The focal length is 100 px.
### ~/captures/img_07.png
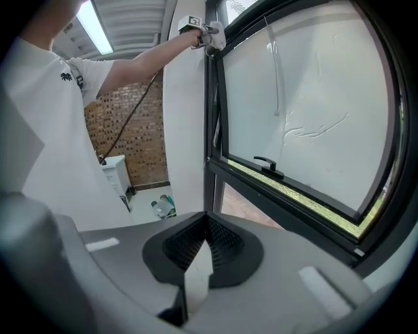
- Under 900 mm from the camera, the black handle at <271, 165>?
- yes
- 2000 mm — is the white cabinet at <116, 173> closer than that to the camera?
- yes
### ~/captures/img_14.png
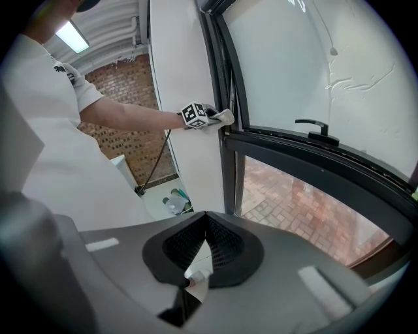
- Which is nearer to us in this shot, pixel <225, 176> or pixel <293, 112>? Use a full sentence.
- Of pixel <225, 176> and pixel <293, 112>, the camera is closer to pixel <293, 112>.
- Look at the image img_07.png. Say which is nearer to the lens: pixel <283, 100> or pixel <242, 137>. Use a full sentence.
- Of pixel <242, 137> and pixel <283, 100>, the one nearer the lens is pixel <283, 100>.
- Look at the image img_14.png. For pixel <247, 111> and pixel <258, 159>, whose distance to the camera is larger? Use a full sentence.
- Comparing pixel <247, 111> with pixel <258, 159>, the object at greater depth is pixel <247, 111>.
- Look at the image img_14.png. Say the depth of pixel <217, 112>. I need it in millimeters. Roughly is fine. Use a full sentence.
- Pixel <217, 112> sits 438 mm from the camera.
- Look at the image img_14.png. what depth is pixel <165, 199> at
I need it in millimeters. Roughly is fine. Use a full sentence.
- The camera is separated from pixel <165, 199> by 1261 mm.
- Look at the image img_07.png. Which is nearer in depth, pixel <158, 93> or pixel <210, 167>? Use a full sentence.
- Between pixel <158, 93> and pixel <210, 167>, the one more in the foreground is pixel <210, 167>.
